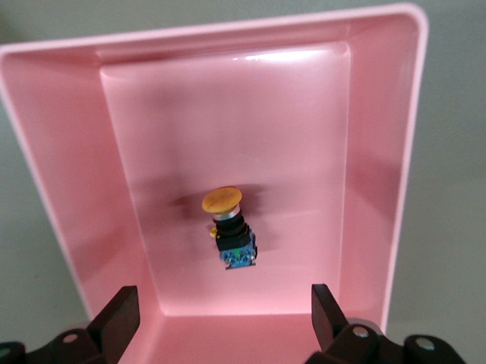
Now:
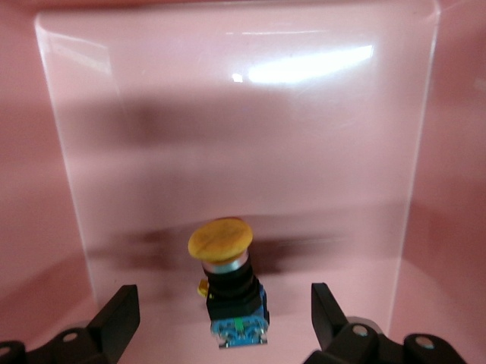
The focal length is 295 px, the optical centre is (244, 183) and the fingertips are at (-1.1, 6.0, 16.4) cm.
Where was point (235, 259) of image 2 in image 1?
[231, 211]
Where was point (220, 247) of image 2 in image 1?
[221, 204]
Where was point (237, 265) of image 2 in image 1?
[233, 214]
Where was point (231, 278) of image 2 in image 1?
[230, 223]
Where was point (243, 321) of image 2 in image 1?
[239, 251]
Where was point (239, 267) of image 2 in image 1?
[235, 216]
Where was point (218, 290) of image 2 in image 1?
[222, 231]
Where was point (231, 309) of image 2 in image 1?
[231, 243]
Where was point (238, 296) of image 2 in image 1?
[235, 235]
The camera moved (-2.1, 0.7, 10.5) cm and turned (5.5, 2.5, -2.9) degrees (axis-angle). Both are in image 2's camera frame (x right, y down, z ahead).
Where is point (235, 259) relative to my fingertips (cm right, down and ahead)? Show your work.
In image 1: (231, 211)
Lens distortion: small, but there's too little parallax to triangulate reliably
Depth ≈ 17.6 cm
Right of the camera = (x - centre x) · depth / focal length = (235 - 244) · 17.6 / 295 = -0.5 cm
Down from the camera = (y - centre y) · depth / focal length = (259 - 183) · 17.6 / 295 = 4.5 cm
From the fingertips = (right, down, depth) - fingertips = (-0.5, 4.5, 17.6) - (-1.1, 6.0, 16.4) = (0.6, -1.5, 1.2) cm
If I closed now, would that point be between the fingertips? maybe
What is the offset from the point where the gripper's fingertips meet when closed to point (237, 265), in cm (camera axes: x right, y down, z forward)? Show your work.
In image 1: (233, 214)
Lens distortion: small
With the camera's turn undone = (233, 214) rotated by (-5.5, -2.5, 2.9) degrees = (218, 242)
Shift in y = 242 - 265 = -23 px
Pixels from centre = 242 - 183 = 59 px
Depth = (focal length · move down - pixels from centre · move ahead) / shift = (295 · 0.7 - 59 · 10.5) / (-23) = (206.5 - 619.5) / (-23) = -413 / (-23) = 18.0 cm
Right of the camera = (x - centre x) · depth / focal length = (237 - 244) · 18.0 / 295 = -0.4 cm
Down from the camera = (y - centre y) · depth / focal length = (265 - 183) · 18.0 / 295 = 5.0 cm
From the fingertips = (right, down, depth) - fingertips = (-0.4, 5.0, 18.0) - (-1.1, 6.0, 16.4) = (0.7, -1.0, 1.6) cm
If I closed now, would that point be between the fingertips? no
